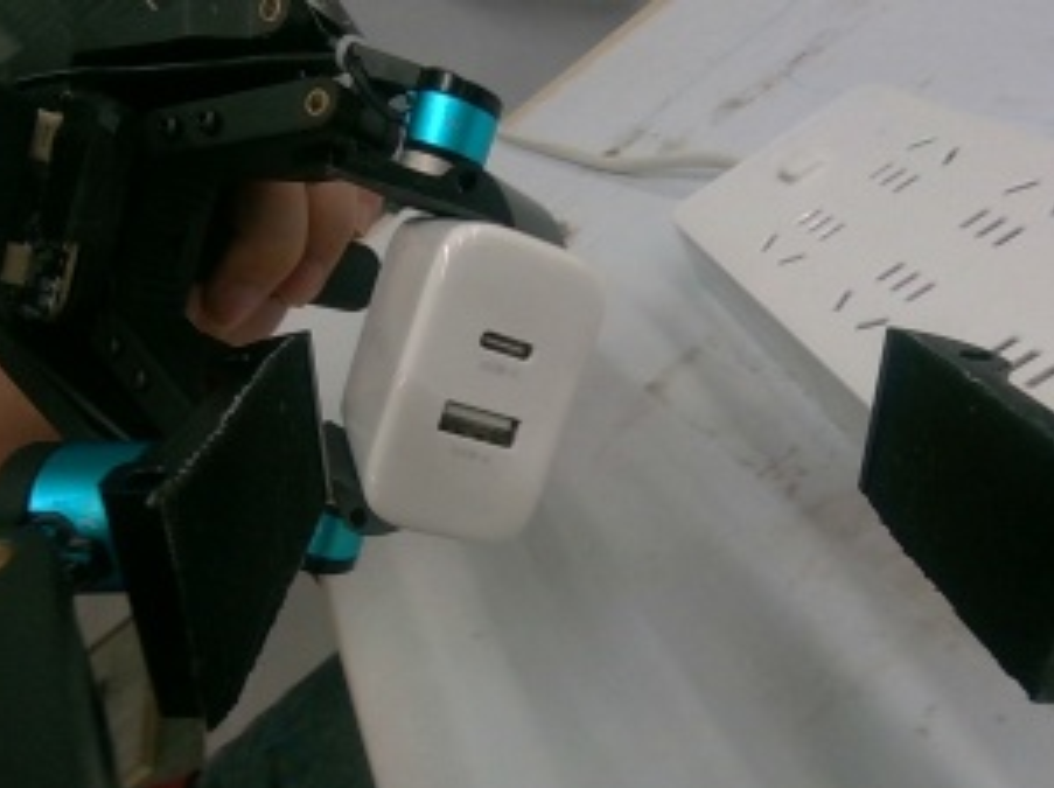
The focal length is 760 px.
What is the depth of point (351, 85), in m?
0.142
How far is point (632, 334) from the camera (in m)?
0.298
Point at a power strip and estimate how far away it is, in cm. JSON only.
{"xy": [1020, 229], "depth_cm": 19.1}
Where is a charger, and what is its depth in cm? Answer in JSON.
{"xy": [477, 376], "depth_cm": 12.1}
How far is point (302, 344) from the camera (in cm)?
11.3
